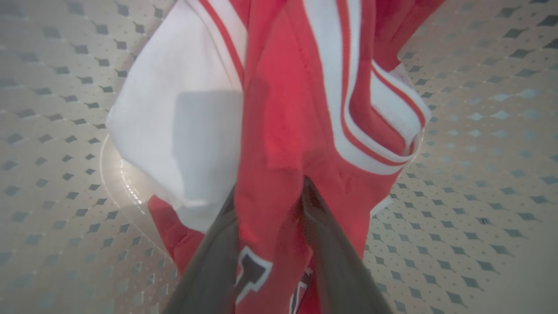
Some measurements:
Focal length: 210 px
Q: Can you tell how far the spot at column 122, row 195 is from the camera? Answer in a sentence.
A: The spot at column 122, row 195 lies at roughly 18 cm from the camera.
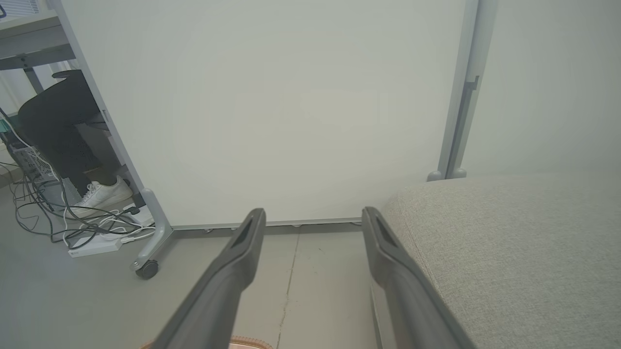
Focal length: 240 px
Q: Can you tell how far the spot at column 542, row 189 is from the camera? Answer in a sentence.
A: The spot at column 542, row 189 lies at roughly 38 cm from the camera.
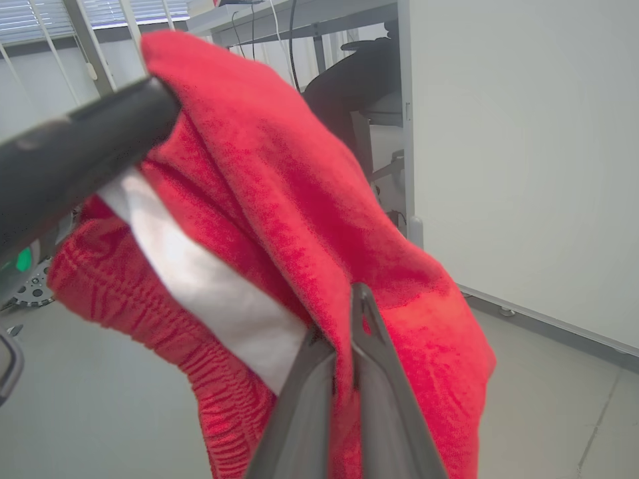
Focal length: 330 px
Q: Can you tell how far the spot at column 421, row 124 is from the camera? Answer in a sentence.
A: The spot at column 421, row 124 lies at roughly 72 cm from the camera.
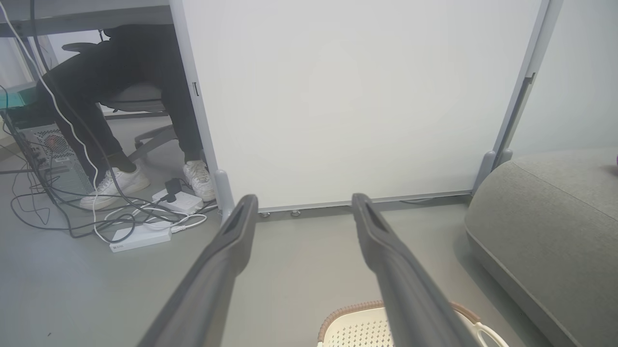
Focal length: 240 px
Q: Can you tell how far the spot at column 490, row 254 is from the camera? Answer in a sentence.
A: The spot at column 490, row 254 lies at roughly 58 cm from the camera.
